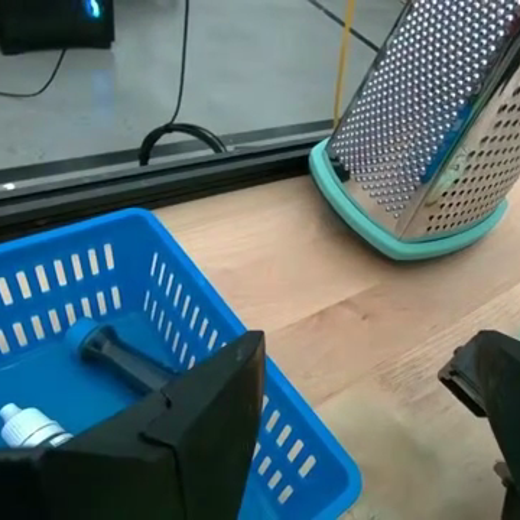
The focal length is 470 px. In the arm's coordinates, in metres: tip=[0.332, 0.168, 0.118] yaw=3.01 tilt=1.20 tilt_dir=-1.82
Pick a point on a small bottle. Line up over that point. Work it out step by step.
Small bottle: pixel (31, 431)
Where the gripper would land: below the picture
Gap right in the picture ≈ -0.093 m
Gap up in the picture ≈ 0.017 m
Picture right, in the arm's axes = (cos(yaw), sin(yaw)) = (cos(3.01), sin(3.01)) = (-0.991, 0.131)
Picture up, in the arm's axes = (-sin(yaw), cos(yaw)) = (-0.131, -0.991)
Move = gap right · picture right + gap up · picture up = -0.093 · (-0.991, 0.131) + 0.017 · (-0.131, -0.991) = (0.090, -0.029) m
Target = tip + move = (0.332, 0.168) + (0.090, -0.029) = (0.422, 0.139) m
Distance to move = √(0.090² + (-0.029)²) = 0.095 m
Lined up before moving (within 0.02 m)? 0.095 ≥ 0.02, so no
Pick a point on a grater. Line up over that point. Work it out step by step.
Grater: pixel (484, 62)
Where the gripper would land: below the picture
Gap right in the picture ≈ 0.060 m
Gap up in the picture ≈ 0.165 m
Picture right, in the arm's axes = (cos(yaw), sin(yaw)) = (cos(3.01), sin(3.01)) = (-0.991, 0.131)
Picture up, in the arm's axes = (-sin(yaw), cos(yaw)) = (-0.131, -0.991)
Move = gap right · picture right + gap up · picture up = 0.060 · (-0.991, 0.131) + 0.165 · (-0.131, -0.991) = (-0.081, -0.156) m
Target = tip + move = (0.332, 0.168) + (-0.081, -0.156) = (0.251, 0.012) m
Distance to move = √((-0.081)² + (-0.156)²) = 0.176 m
Lined up before moving (within 0.02 m)? 0.176 ≥ 0.02, so no
